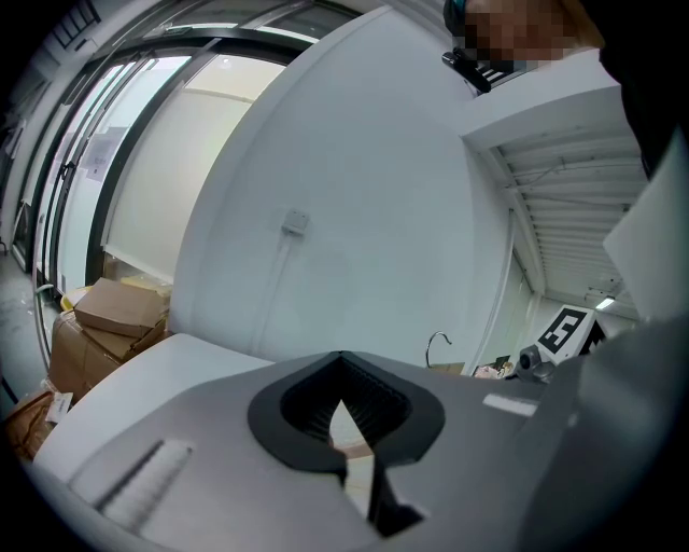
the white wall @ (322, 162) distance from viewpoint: 22.9 in.
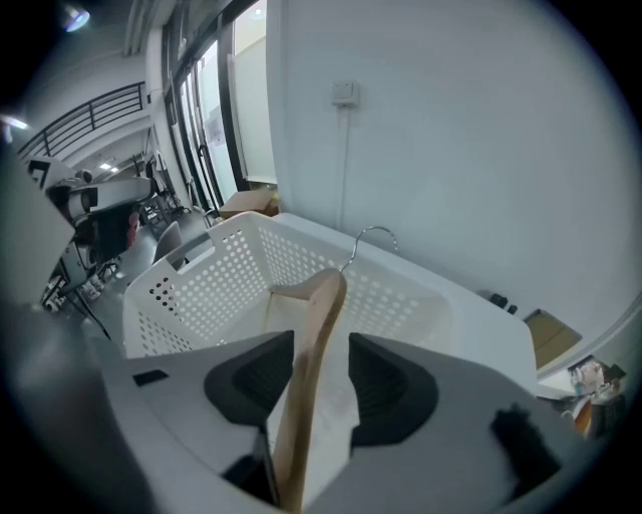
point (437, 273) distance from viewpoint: 21.6 in.
